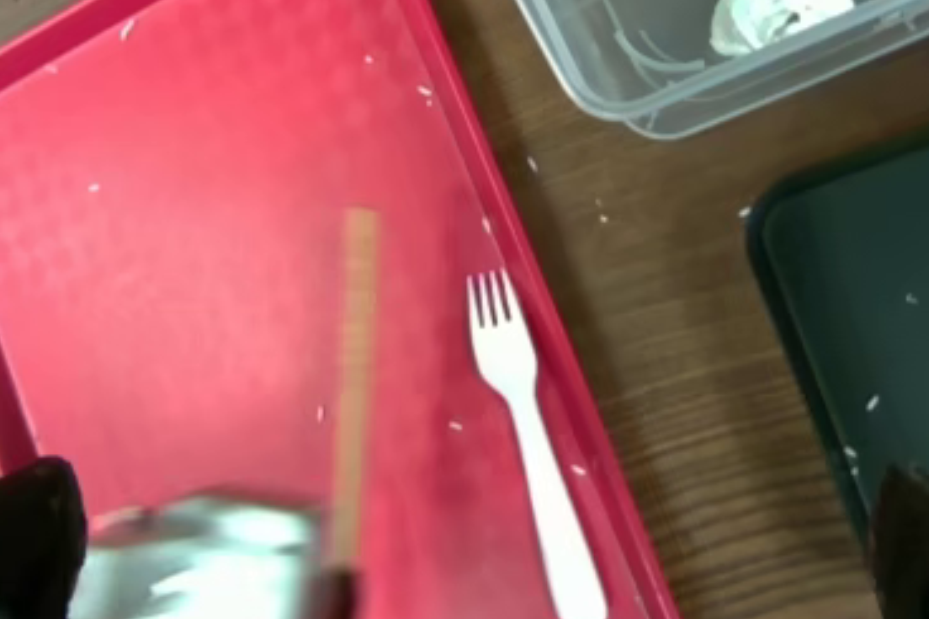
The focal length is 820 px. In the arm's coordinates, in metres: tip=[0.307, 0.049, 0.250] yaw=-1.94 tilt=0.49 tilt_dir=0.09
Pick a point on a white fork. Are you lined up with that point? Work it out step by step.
White fork: at (501, 342)
Going straight down, the gripper lands at: (619, 288)
Offset right in the image ~ -0.050 m
Offset up in the image ~ -0.024 m
Image right, in the arm's axes = (cos(yaw), sin(yaw)) = (cos(-1.94), sin(-1.94)) = (-0.361, -0.933)
Image up, in the arm's axes = (-sin(yaw), cos(yaw)) = (0.933, -0.361)
Move = offset right * image right + offset up * image up = -0.050 * (-0.361, -0.933) + (-0.024) * (0.933, -0.361) = (-0.004, 0.055) m
Goal = tip + move = (0.307, 0.049) + (-0.004, 0.055) = (0.303, 0.104) m
Distance to move = sqrt((-0.004)**2 + 0.055**2) = 0.055 m
Lined up (within 0.02 m)? 0.055 >= 0.02, so no
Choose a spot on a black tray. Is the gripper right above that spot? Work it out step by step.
Black tray: at (922, 218)
Going straight down, the gripper lands at: (619, 288)
Offset right in the image ~ 0.117 m
Offset up in the image ~ 0.030 m
Image right, in the arm's axes = (cos(yaw), sin(yaw)) = (cos(-1.94), sin(-1.94)) = (-0.361, -0.933)
Image up, in the arm's axes = (-sin(yaw), cos(yaw)) = (0.933, -0.361)
Move = offset right * image right + offset up * image up = 0.117 * (-0.361, -0.933) + 0.030 * (0.933, -0.361) = (-0.014, -0.120) m
Goal = tip + move = (0.307, 0.049) + (-0.014, -0.120) = (0.293, -0.071) m
Distance to move = sqrt((-0.014)**2 + (-0.120)**2) = 0.121 m
Lined up (within 0.02 m)? 0.121 >= 0.02, so no
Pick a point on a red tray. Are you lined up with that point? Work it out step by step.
Red tray: at (142, 160)
Going straight down, the gripper lands at: (619, 288)
Offset right in the image ~ -0.233 m
Offset up in the image ~ 0.056 m
Image right, in the arm's axes = (cos(yaw), sin(yaw)) = (cos(-1.94), sin(-1.94)) = (-0.361, -0.933)
Image up, in the arm's axes = (-sin(yaw), cos(yaw)) = (0.933, -0.361)
Move = offset right * image right + offset up * image up = -0.233 * (-0.361, -0.933) + 0.056 * (0.933, -0.361) = (0.136, 0.197) m
Goal = tip + move = (0.307, 0.049) + (0.136, 0.197) = (0.443, 0.246) m
Distance to move = sqrt(0.136**2 + 0.197**2) = 0.239 m
Lined up (within 0.02 m)? 0.239 >= 0.02, so no
